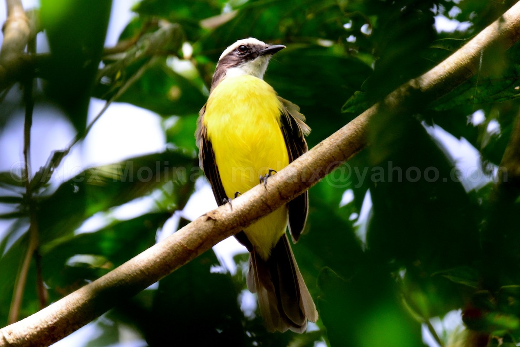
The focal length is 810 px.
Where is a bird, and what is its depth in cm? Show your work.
Position in the image: (254, 156)
Opposite edges: (233, 44), (287, 328)
Size in the image = √((287 − 233)² + (328 − 44)²) = 289 px
Real size ≈ 16.0 cm
Depth = focal length × real size ÷ size in the image = 810 × 16.0 ÷ 289 = 44.8 cm
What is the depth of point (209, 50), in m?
0.44
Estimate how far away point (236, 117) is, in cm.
44.8
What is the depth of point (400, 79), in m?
0.21
